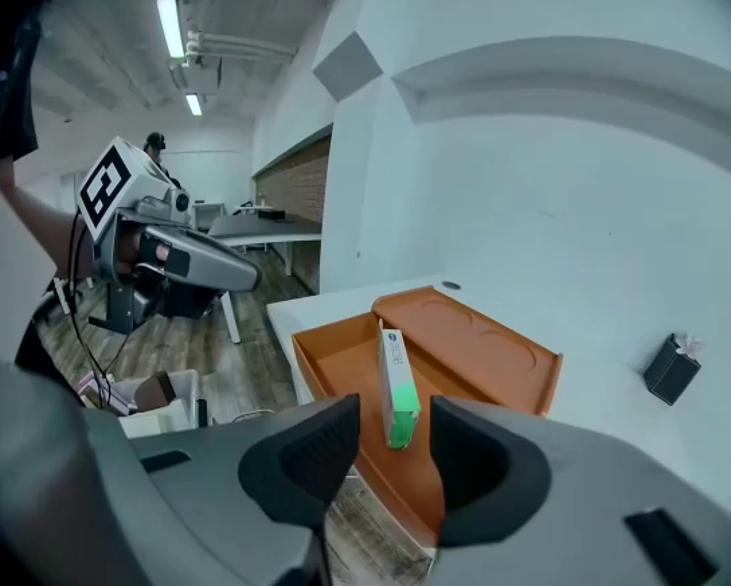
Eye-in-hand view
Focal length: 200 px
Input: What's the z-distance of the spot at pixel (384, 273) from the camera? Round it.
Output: It's roughly 107 centimetres from the lens.
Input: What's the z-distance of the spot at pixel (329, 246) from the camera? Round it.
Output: It's roughly 120 centimetres from the lens.
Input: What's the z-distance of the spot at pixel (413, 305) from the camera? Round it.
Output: It's roughly 33 centimetres from the lens.
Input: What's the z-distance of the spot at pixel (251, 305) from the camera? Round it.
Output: It's roughly 201 centimetres from the lens.
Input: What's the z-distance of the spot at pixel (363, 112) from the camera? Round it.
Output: It's roughly 75 centimetres from the lens.
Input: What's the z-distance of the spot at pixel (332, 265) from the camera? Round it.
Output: It's roughly 120 centimetres from the lens.
